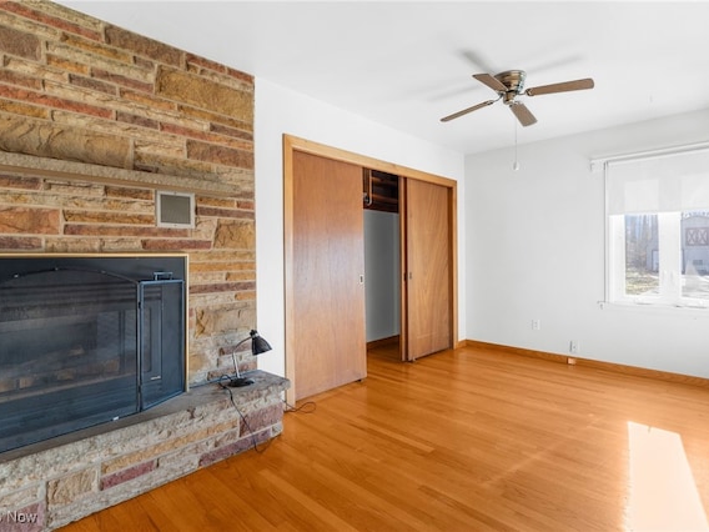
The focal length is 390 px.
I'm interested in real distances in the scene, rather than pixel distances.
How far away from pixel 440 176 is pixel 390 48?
245cm

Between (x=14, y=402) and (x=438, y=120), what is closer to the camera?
(x=14, y=402)

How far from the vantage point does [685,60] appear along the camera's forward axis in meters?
2.62

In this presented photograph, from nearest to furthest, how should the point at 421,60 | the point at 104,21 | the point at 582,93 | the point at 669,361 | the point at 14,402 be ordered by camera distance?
the point at 14,402
the point at 104,21
the point at 421,60
the point at 582,93
the point at 669,361

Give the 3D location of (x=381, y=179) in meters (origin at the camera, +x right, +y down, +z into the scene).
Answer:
(0.33, -1.06, 4.83)

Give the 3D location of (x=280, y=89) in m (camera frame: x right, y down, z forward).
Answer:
(-0.58, -1.39, 3.13)

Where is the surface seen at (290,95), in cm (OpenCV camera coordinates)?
(-51, -137, 319)

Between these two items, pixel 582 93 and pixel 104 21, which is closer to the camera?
pixel 104 21

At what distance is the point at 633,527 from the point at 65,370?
2783mm

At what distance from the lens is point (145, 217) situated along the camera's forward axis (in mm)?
2387

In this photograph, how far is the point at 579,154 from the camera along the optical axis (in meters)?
4.24

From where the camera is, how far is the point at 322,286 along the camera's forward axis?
11.6ft

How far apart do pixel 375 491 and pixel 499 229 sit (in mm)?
3724

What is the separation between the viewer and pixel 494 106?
3.46 meters

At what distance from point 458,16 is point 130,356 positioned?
2632 millimetres

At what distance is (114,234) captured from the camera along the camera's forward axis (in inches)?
89.1

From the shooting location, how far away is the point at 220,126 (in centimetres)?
274

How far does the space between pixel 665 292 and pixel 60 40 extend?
16.6 feet

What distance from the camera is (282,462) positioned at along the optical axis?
234 centimetres

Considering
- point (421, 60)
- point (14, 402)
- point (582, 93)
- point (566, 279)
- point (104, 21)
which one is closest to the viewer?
point (14, 402)

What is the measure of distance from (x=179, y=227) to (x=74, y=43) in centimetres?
109

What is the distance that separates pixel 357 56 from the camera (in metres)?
2.63
